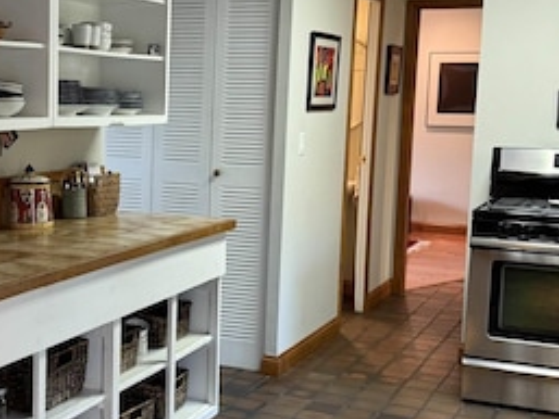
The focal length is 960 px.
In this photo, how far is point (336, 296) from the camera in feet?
19.2

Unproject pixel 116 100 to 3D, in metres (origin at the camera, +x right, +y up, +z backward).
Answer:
(-0.62, 0.41, -3.59)

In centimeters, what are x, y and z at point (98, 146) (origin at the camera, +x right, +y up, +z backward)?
(-75, 26, -394)

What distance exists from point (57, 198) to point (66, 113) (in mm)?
469

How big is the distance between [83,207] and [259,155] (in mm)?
1450

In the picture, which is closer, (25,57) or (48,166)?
(25,57)

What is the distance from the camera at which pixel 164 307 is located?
11.7 feet

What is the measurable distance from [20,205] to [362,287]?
12.0 ft

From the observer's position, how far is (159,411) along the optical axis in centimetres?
361

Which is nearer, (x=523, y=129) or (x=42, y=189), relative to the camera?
(x=42, y=189)

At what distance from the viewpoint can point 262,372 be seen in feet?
16.2

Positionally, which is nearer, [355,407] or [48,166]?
[48,166]

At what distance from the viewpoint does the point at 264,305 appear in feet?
16.2

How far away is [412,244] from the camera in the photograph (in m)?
9.49

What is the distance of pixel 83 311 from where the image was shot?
282cm

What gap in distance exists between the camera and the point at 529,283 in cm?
461

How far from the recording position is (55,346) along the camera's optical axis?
2845 millimetres

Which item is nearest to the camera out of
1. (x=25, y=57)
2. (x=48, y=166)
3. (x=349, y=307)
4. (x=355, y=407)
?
(x=25, y=57)

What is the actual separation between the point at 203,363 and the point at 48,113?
1359 millimetres

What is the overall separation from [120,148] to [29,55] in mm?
2100

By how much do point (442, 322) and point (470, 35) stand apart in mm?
4147

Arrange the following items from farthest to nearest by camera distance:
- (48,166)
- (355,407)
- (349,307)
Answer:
(349,307) → (355,407) → (48,166)

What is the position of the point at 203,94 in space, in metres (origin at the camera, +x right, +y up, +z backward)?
(-0.39, 0.59, -4.91)
